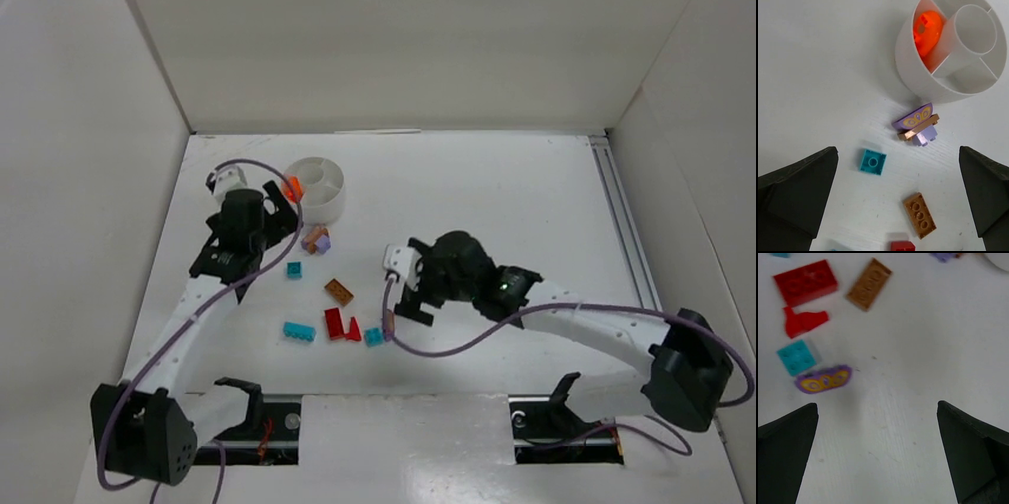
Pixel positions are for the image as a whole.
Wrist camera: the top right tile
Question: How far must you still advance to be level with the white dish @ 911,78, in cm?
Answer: 14.7 cm

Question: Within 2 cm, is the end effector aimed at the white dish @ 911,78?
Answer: no

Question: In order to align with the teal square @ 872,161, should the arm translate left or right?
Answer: left

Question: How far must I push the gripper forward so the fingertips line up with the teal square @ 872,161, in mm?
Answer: 65 mm

